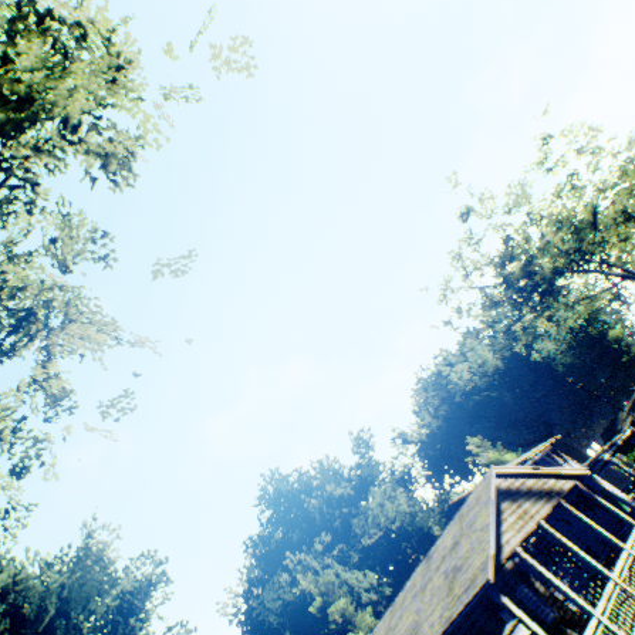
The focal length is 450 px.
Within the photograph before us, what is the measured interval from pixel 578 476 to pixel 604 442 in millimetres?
56209

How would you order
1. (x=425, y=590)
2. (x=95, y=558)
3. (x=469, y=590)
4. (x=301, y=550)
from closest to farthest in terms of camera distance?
1. (x=469, y=590)
2. (x=425, y=590)
3. (x=95, y=558)
4. (x=301, y=550)

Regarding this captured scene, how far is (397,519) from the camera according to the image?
43951mm

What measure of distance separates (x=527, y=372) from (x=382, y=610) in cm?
5456

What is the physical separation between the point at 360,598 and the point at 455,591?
34.2 metres

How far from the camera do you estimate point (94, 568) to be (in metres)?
34.0

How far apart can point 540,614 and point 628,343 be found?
79.0 meters

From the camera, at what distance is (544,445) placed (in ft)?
128

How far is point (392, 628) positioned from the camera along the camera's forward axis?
17181 mm

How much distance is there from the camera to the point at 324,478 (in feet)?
183

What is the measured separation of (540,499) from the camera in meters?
17.6

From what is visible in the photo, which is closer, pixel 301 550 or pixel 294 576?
pixel 294 576

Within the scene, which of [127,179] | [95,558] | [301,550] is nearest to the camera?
[127,179]

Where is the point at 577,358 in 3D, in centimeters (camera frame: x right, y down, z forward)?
(4477, 805, 8460)

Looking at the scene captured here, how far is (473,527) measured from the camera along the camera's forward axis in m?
14.9

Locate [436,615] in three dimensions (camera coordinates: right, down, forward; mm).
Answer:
(3592, 9147, 13381)

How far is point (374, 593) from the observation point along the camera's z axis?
139ft

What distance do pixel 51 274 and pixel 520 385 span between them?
8275 cm

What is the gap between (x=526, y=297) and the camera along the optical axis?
3976 cm

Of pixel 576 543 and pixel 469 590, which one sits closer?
pixel 469 590

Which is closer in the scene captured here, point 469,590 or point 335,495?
point 469,590

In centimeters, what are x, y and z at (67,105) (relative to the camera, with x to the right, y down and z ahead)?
(-288, -238, 520)

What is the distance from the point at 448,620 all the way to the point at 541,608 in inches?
454
